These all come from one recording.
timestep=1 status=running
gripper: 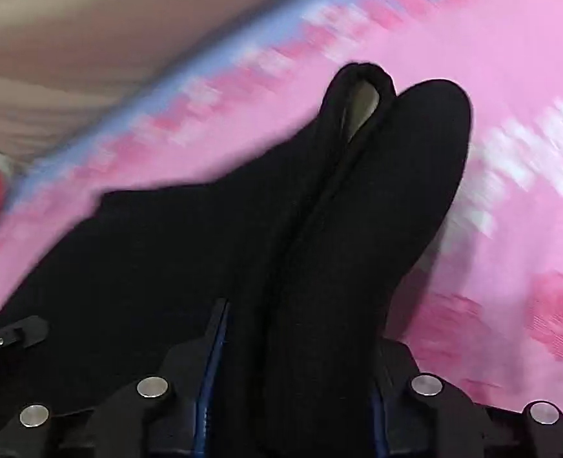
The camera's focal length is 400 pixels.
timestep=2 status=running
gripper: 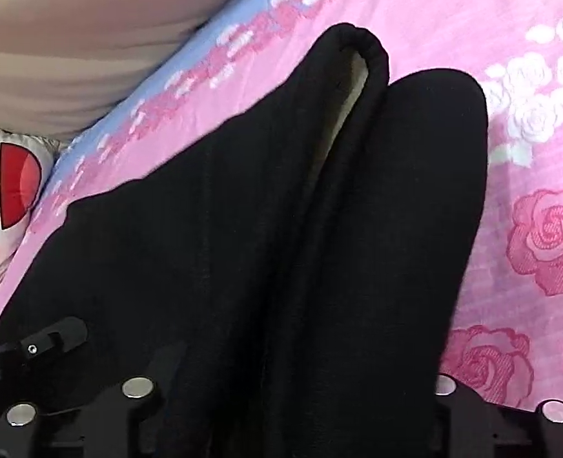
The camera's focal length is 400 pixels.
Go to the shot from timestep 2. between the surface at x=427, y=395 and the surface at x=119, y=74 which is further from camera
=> The surface at x=119, y=74 is deeper.
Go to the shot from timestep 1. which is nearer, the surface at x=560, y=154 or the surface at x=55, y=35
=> Going with the surface at x=560, y=154.
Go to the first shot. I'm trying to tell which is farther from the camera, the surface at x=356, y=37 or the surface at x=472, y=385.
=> That's the surface at x=356, y=37.
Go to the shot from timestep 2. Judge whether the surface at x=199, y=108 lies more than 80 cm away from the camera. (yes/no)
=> no
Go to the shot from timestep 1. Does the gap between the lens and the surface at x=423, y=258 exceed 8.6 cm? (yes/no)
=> yes
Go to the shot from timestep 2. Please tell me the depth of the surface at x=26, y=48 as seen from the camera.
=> 48.4 cm.
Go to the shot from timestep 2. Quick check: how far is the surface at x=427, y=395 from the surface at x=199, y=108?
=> The distance is about 36.6 cm.
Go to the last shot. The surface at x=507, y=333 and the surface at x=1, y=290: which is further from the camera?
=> The surface at x=1, y=290 lies farther out.
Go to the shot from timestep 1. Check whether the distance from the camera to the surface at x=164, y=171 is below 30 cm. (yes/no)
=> no
